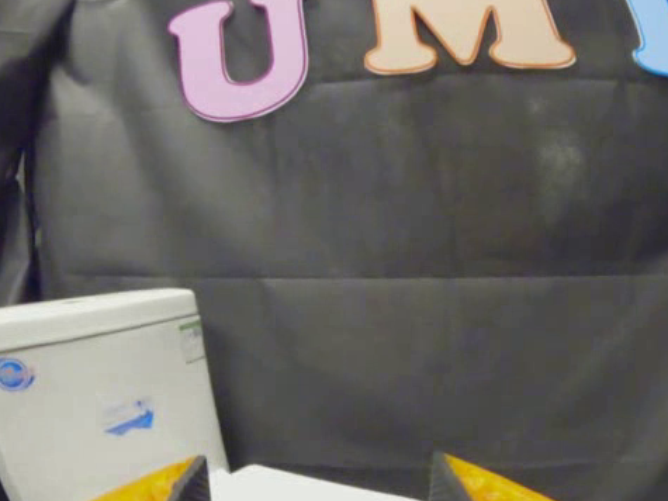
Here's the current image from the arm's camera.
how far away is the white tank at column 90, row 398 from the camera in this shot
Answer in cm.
Somewhere near 43.2 cm.
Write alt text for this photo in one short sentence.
A white tank stands in front of a black cloth backdrop with colourful letters along the top.
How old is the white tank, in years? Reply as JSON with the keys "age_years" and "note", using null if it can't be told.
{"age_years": null, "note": "The age of the tank can't be told from the photo."}
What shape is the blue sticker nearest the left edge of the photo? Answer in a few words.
Round, like a circle.
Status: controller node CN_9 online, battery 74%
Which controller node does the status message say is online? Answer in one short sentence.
The controller node that is online is CN_9.
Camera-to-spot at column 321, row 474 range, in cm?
Maybe 72.3 cm.
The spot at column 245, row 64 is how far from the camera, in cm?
74.3 cm or so.
